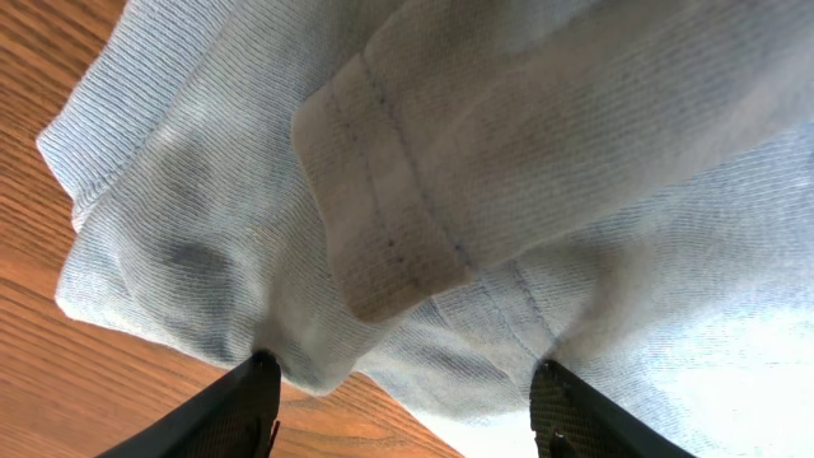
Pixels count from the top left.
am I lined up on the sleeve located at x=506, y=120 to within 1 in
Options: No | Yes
No
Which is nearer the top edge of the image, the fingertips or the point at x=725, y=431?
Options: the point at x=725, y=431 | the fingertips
the fingertips
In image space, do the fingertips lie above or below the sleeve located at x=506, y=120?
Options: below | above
below
